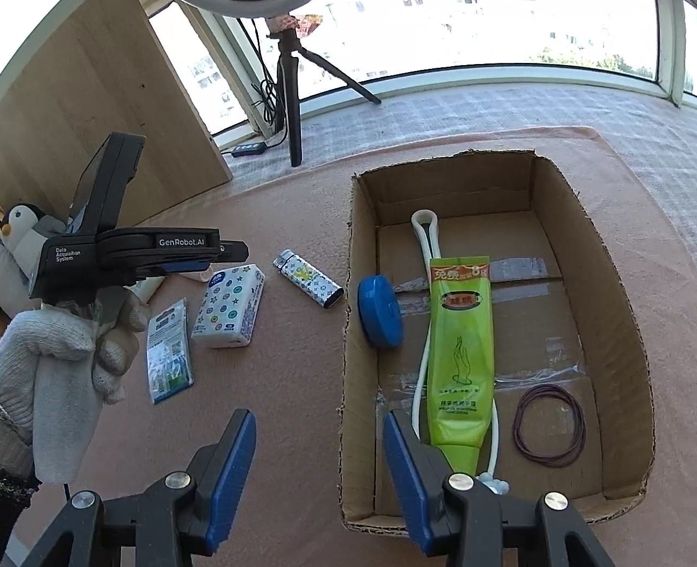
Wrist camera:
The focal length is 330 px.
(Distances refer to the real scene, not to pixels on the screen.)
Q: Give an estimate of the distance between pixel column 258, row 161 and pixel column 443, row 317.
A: 0.396 meters or so.
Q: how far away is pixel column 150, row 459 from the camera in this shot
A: Roughly 0.237 meters.
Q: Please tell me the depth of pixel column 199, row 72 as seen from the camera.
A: 0.460 meters, roughly.
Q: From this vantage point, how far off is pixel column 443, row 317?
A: The depth is 0.216 meters.
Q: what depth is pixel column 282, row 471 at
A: Close to 0.207 meters.
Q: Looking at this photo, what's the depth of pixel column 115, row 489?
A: I'd estimate 0.224 meters.
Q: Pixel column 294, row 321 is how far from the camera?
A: Depth: 0.283 meters.
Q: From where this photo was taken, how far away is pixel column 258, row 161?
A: The depth is 0.482 meters.
